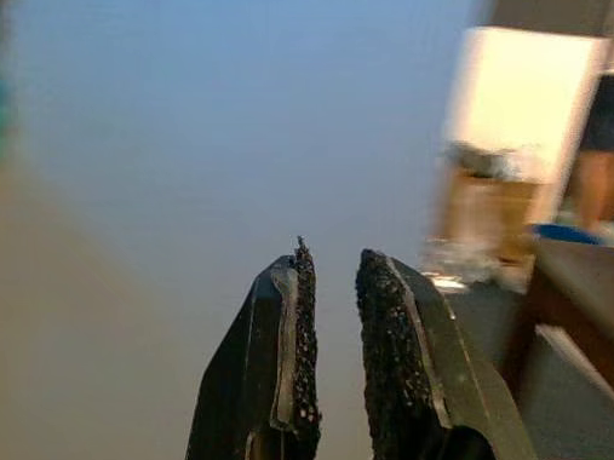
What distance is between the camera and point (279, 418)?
6.9 centimetres

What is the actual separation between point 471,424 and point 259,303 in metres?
0.04

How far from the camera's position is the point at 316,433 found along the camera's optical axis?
74 mm

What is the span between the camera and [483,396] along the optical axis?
0.238 ft

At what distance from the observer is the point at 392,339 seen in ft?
0.27

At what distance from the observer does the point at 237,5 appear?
37.5cm

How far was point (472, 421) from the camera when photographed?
0.07 m

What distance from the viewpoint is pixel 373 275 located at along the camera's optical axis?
0.10 m

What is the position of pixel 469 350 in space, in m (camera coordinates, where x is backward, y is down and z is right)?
(-0.080, 0.019, 0.026)

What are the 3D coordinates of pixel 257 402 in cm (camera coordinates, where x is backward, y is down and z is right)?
(-7.0, 2.4, -0.7)

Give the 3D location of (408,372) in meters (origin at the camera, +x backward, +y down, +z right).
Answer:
(-0.076, 0.022, 0.015)

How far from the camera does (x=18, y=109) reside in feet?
1.23

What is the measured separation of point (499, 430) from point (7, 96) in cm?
42.0

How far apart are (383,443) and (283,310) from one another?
27mm

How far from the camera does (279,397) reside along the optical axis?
0.07m

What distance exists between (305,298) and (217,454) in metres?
0.03
